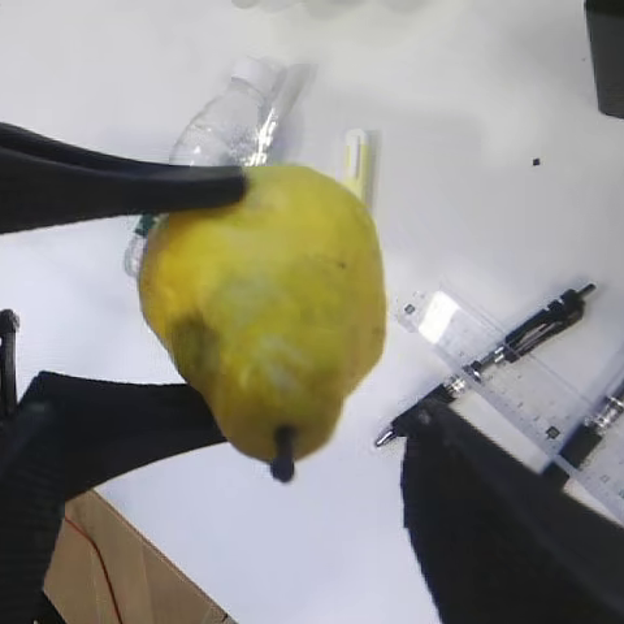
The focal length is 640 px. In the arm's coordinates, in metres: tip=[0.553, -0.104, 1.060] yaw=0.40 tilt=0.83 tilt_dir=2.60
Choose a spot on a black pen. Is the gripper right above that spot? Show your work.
Black pen: at (562, 312)
Spot straight below the gripper: (271, 421)
Gap right in the picture ≈ 0.040 m
Gap up in the picture ≈ 0.056 m
Picture right, in the arm's axes = (cos(yaw), sin(yaw)) = (cos(0.40), sin(0.40)) = (0.921, 0.389)
Picture up, in the arm's axes = (-sin(yaw), cos(yaw)) = (-0.389, 0.921)
Move = gap right × picture right + gap up × picture up = 0.040 × (0.921, 0.389) + 0.056 × (-0.389, 0.921) = (0.015, 0.067) m
Target = tip + move = (0.553, -0.104) + (0.015, 0.067) = (0.568, -0.037) m
Distance to move = √(0.015² + 0.067²) = 0.069 m
Lined up (within 0.02 m)? 0.069 ≥ 0.02, so no
